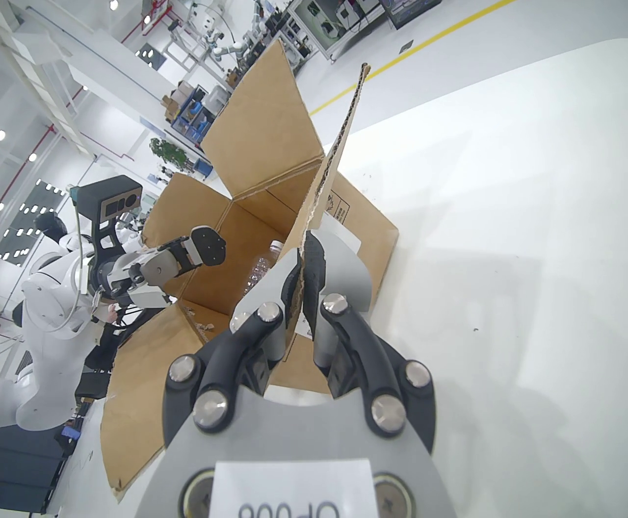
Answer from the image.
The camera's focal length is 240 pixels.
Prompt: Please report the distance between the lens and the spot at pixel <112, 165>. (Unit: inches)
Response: roughly 258.2 inches

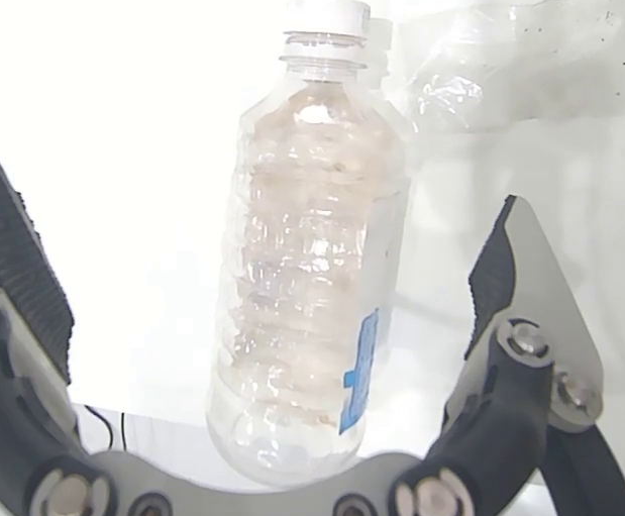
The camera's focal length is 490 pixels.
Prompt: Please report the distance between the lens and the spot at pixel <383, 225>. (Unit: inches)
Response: roughly 8.2 inches

